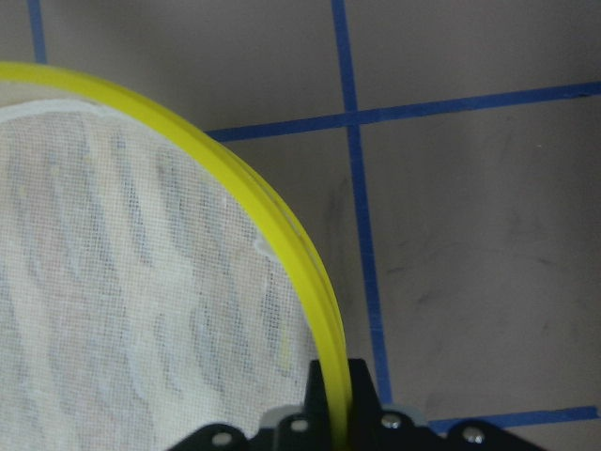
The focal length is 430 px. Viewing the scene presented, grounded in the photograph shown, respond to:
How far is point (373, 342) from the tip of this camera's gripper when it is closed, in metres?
0.18

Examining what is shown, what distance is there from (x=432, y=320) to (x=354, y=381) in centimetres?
20.5

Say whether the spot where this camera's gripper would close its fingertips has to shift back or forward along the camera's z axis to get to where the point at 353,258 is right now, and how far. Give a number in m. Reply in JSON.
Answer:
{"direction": "forward", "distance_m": 0.171}

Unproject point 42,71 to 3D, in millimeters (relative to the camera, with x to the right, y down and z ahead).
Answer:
(-86, -49, 141)

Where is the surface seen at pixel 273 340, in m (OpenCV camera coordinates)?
(-0.012, 0.044, 0.164)

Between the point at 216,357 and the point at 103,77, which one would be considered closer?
the point at 216,357

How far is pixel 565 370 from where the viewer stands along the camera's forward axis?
320 mm

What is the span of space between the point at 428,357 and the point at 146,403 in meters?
0.22

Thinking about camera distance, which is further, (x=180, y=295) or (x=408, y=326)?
(x=408, y=326)

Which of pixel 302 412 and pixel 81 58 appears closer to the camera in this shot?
pixel 302 412

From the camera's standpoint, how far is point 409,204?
328 mm

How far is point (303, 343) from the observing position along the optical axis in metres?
0.16

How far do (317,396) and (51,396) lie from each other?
0.12 meters

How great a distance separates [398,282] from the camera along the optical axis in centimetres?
32.8

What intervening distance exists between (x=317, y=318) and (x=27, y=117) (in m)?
0.14

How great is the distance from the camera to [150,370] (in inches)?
6.65

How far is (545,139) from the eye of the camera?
32.2 cm

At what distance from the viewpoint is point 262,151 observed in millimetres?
336

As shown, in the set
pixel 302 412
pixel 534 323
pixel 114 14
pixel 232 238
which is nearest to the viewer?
pixel 302 412

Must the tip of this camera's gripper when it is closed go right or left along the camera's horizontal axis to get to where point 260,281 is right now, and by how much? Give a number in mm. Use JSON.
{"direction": "left", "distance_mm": 28}

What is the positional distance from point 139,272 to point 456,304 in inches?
9.50

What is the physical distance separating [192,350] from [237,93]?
0.23 meters

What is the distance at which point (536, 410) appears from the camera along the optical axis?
32.1 centimetres

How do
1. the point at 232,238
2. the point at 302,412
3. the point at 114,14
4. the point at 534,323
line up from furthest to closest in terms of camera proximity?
1. the point at 114,14
2. the point at 534,323
3. the point at 232,238
4. the point at 302,412

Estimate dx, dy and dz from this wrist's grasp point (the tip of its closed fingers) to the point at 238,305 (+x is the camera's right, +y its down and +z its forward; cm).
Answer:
(-3.6, -2.8, 0.6)

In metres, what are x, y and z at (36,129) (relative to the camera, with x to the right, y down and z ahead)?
(-0.105, -0.036, 0.168)

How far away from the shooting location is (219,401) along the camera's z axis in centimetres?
16.8
